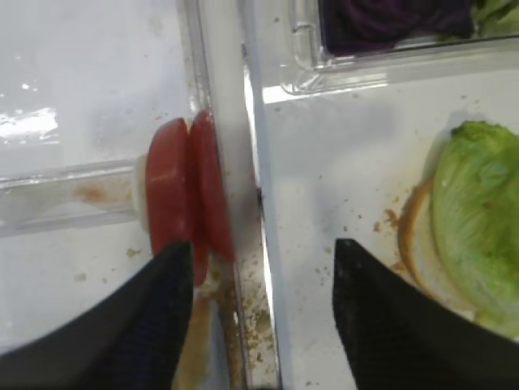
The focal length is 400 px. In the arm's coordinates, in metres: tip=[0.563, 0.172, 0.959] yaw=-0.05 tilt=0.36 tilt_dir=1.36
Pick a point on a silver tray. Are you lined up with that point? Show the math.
Silver tray: at (252, 187)
Going straight down, the gripper lands at: (247, 216)
Offset right in the image: about 0.003 m
Offset up in the image: about 0.018 m
Image right, in the arm's axes = (cos(yaw), sin(yaw)) = (cos(-0.05), sin(-0.05)) = (0.999, -0.050)
Image up, in the arm's axes = (-sin(yaw), cos(yaw)) = (0.050, 0.999)
Move = offset right * image right + offset up * image up = 0.003 * (0.999, -0.050) + 0.018 * (0.050, 0.999) = (0.004, 0.018) m
Target = tip + move = (0.563, 0.172) + (0.004, 0.018) = (0.567, 0.190) m
Distance to move = sqrt(0.004^2 + 0.018^2) = 0.018 m
Lined up (within 0.02 m)? 0.018 < 0.02, so yes
